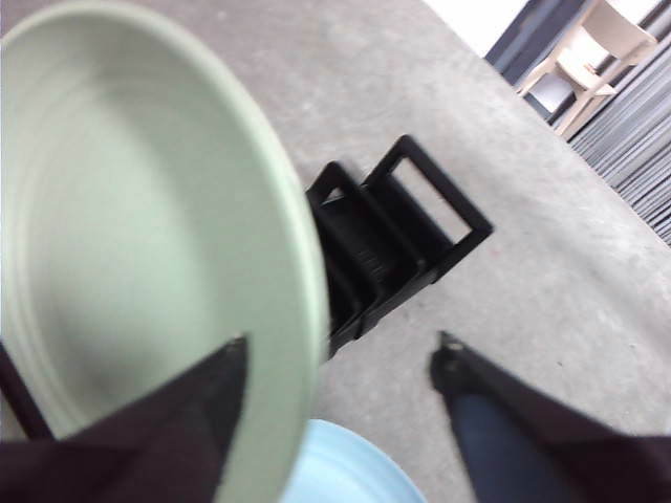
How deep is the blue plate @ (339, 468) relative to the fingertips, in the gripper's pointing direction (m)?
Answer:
0.113 metres
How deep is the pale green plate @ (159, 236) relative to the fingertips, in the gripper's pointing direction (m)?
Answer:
0.066 metres
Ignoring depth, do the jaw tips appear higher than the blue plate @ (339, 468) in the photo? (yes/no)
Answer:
yes
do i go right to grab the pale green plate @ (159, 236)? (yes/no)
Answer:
no
